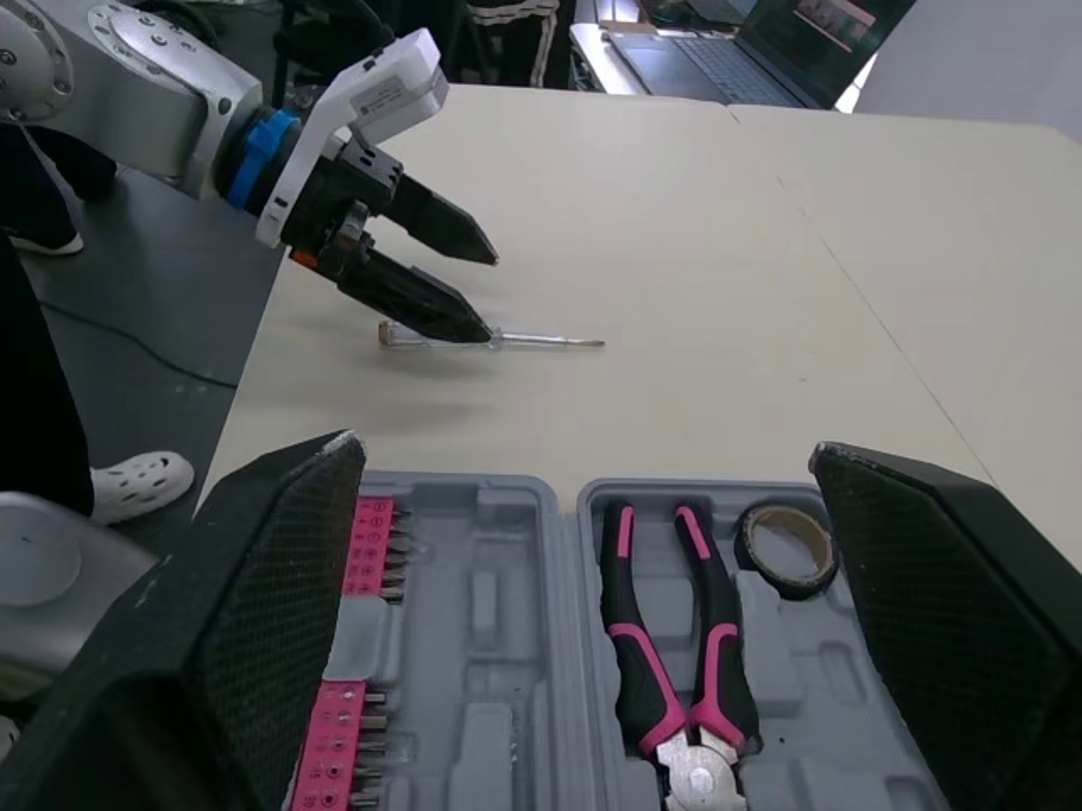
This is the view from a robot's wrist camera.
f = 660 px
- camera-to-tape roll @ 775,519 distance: 29 centimetres
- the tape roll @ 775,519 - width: 4 centimetres
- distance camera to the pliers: 22 centimetres
